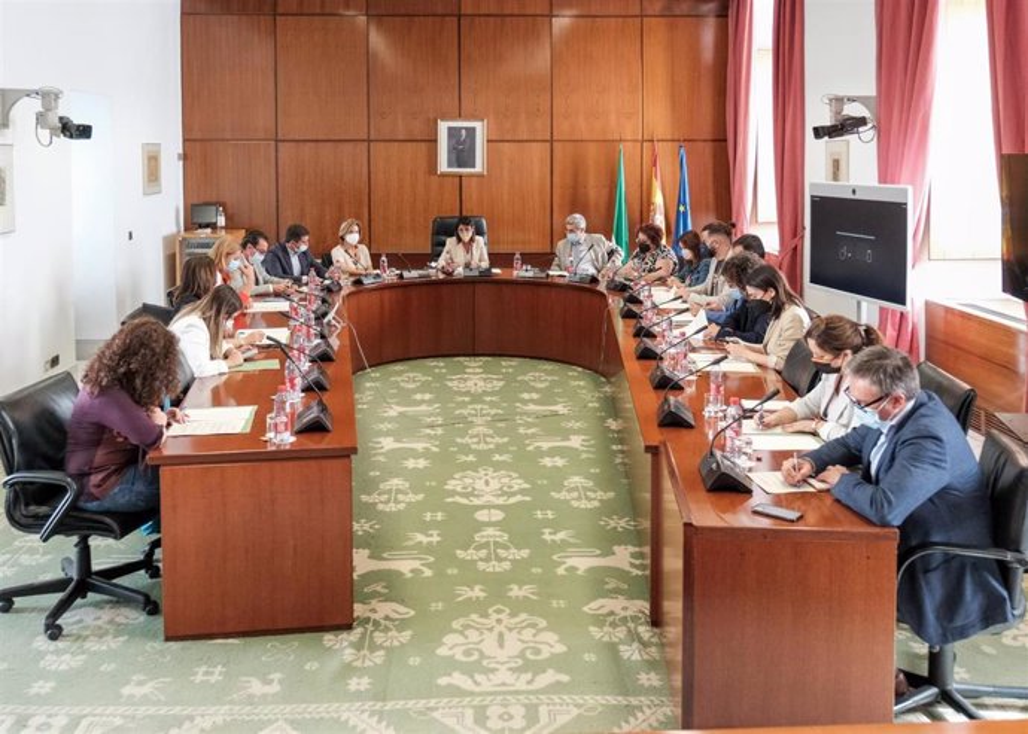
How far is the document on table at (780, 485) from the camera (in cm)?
376.2
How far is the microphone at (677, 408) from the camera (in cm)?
469.5
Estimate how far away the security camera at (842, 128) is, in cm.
769.5
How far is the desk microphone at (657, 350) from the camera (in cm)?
630.9
